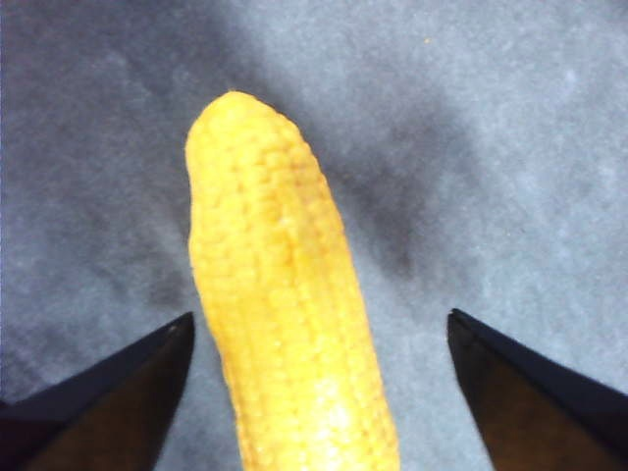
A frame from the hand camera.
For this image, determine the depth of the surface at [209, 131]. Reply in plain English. Measured from the camera, the surface at [209, 131] is 0.113 metres away.
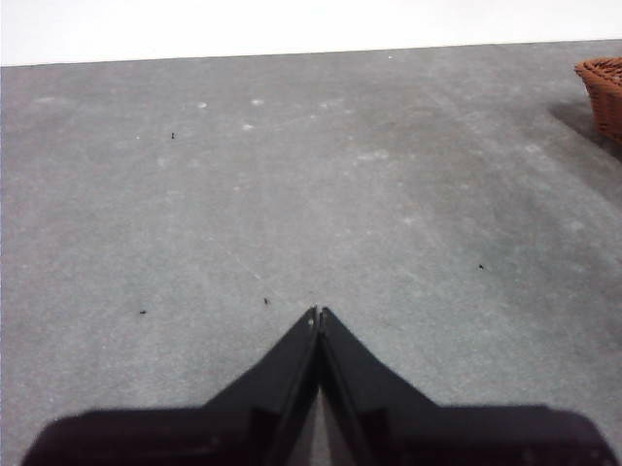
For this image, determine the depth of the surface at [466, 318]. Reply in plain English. Measured from the camera, the surface at [466, 318] is 0.265 metres away.
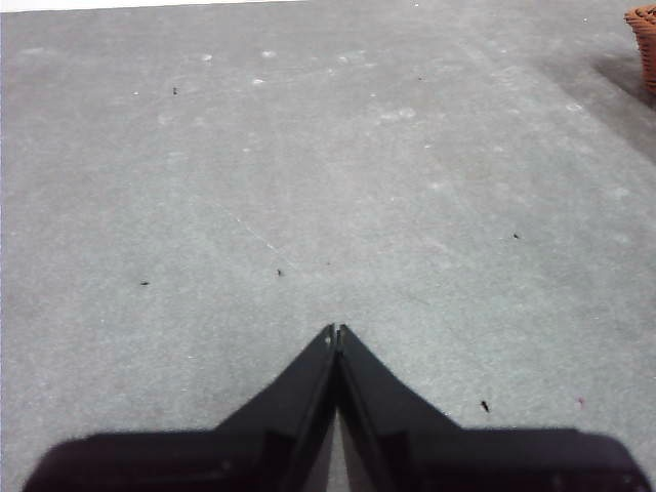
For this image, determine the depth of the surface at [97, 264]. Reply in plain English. Measured from the camera, the surface at [97, 264] is 0.267 metres away.
